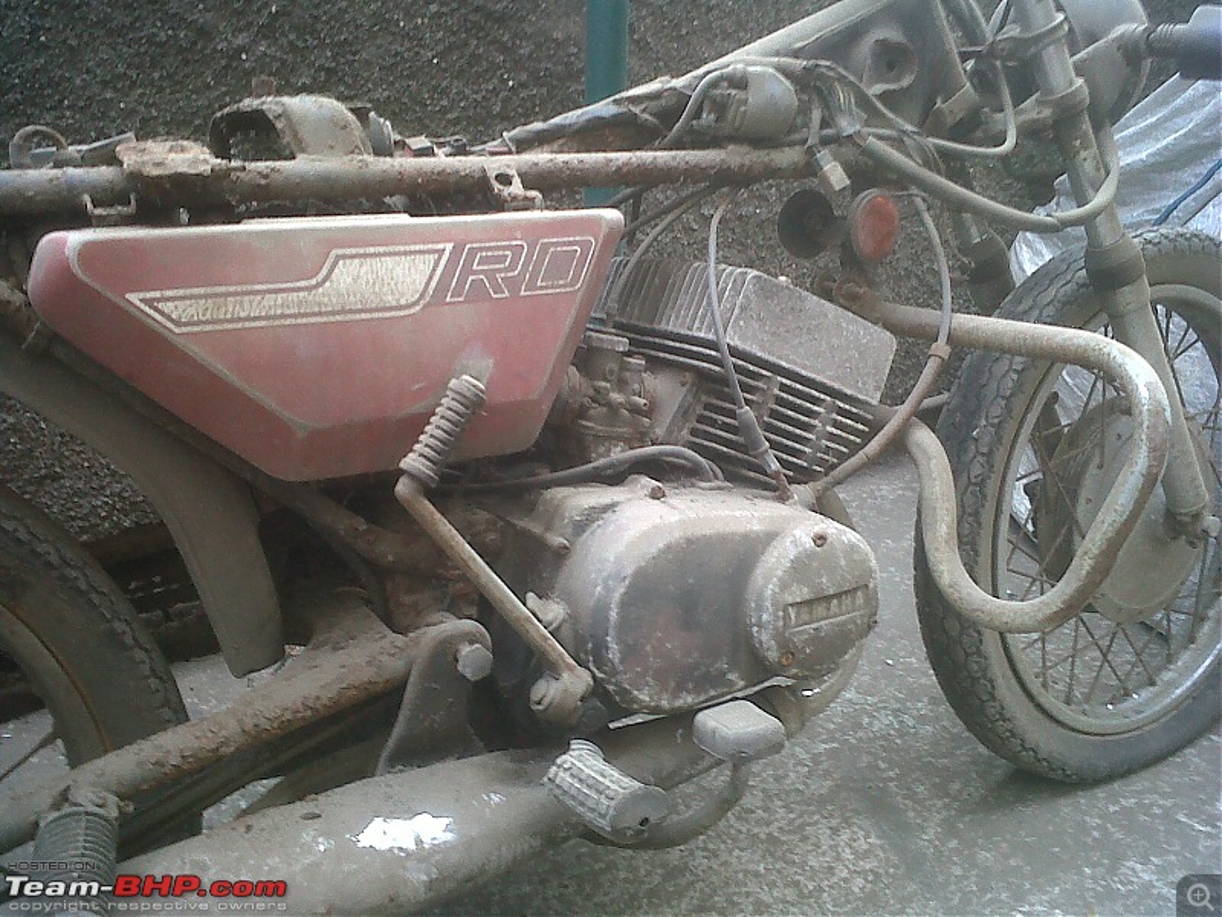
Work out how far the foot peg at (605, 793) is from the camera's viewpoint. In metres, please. The camera is 1.203 m from the foot peg at (605, 793).
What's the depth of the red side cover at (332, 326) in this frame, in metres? Roughly 1.192 m.
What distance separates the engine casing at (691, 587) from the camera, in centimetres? That's 129.4 cm.
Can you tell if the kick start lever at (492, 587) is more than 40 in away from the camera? yes
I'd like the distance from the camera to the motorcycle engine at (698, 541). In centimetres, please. 129.8 cm or so.
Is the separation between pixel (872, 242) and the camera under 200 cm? yes
